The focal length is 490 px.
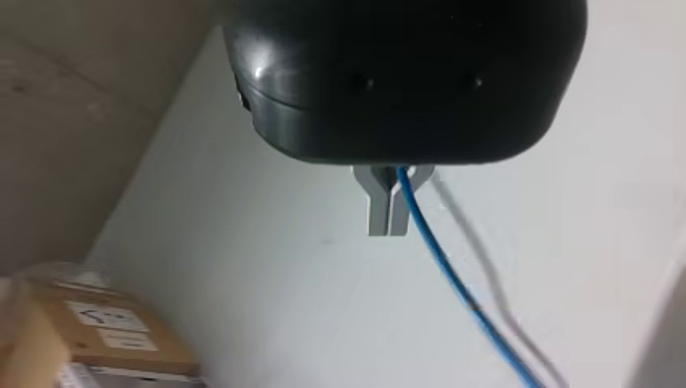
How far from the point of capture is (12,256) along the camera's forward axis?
1.967 metres

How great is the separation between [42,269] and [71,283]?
115 mm

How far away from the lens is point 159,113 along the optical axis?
2.234 metres

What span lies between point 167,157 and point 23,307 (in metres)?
0.873

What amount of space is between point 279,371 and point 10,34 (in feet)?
4.931

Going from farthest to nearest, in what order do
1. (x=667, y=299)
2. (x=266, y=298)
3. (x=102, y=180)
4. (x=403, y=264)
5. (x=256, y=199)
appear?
(x=102, y=180), (x=256, y=199), (x=266, y=298), (x=403, y=264), (x=667, y=299)

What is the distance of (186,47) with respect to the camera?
2235mm

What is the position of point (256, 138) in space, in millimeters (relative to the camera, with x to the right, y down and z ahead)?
(-339, -262, 1807)

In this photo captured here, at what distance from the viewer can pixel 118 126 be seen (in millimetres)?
2121

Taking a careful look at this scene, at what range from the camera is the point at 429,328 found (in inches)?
46.08

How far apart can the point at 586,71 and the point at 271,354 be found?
3.878 feet

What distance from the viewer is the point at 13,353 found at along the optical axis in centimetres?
135.7

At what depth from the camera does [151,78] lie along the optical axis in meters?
2.160

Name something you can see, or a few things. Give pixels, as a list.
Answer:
- blue cable (447,267)

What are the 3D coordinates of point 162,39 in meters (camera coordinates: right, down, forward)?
(-0.806, -0.736, 2.140)

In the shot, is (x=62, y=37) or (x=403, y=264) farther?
(x=62, y=37)

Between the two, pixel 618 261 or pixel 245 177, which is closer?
pixel 618 261

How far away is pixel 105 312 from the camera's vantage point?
5.006 ft
